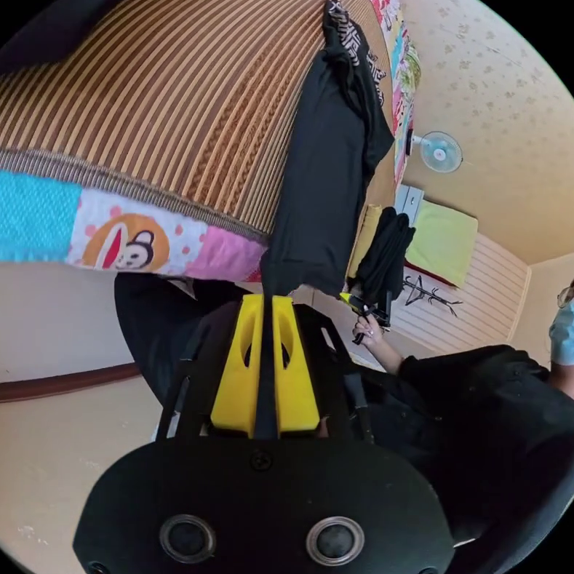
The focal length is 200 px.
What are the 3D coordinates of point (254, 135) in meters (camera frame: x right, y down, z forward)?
(-0.034, -0.174, 0.198)

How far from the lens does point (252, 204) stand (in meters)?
0.243

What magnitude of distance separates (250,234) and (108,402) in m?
1.053

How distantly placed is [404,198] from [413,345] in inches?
83.00

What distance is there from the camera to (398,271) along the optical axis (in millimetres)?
959

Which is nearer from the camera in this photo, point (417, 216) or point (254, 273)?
point (254, 273)

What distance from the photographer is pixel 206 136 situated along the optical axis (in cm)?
15.0

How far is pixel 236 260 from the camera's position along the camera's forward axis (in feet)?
0.878

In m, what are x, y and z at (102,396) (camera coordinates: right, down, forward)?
(-0.866, 0.510, 0.626)

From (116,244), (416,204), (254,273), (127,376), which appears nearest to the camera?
(116,244)

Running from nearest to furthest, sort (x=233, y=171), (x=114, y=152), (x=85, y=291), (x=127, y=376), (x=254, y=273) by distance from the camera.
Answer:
(x=114, y=152), (x=233, y=171), (x=254, y=273), (x=85, y=291), (x=127, y=376)

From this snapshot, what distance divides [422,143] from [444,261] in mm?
1736

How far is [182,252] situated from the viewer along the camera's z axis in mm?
188

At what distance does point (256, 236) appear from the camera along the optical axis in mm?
276

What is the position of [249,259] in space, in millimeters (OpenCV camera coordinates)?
(-52, -40, 289)

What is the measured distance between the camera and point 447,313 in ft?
8.524

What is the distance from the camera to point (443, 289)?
262.4cm

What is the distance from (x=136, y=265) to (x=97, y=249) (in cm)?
4.6

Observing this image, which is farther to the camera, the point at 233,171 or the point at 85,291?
the point at 85,291

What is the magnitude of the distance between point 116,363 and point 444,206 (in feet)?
12.814

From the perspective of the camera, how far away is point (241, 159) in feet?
0.655

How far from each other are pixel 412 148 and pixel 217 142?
2.304 m

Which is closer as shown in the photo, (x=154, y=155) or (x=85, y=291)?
(x=154, y=155)
